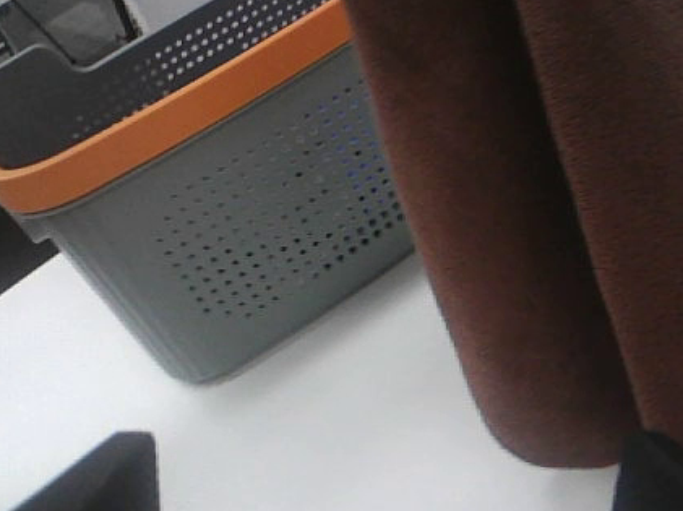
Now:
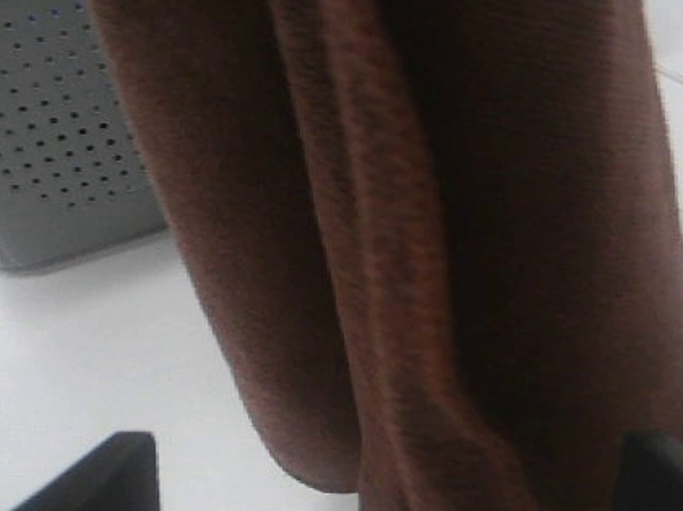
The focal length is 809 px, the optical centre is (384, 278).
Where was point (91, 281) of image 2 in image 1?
[273, 355]
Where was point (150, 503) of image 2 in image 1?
on the gripper
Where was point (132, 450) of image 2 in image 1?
on the gripper
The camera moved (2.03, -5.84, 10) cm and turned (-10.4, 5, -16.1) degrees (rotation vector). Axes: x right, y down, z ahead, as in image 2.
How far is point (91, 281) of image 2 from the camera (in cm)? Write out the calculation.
Same point in image 1: (273, 355)
Lens distortion: small
With the camera's turn undone = (273, 355) rotated by (10.4, -5, 16.1) degrees = (204, 165)
Shift in y = 165 − 281 = -116 px
Pixels from centre = 165 − 278 = -113 px
Depth = (focal length × move down − pixels from centre × move ahead) / shift = (809 × (-5.84) − (-113) × 10) / (-116) = (-4724.56 − (-1130)) / (-116) = -3594.56 / (-116) = 31.0 cm
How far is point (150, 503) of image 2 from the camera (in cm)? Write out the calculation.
Same point in image 1: it moves with the camera, so can't triangulate
Depth by eye ≈ 11.4 cm
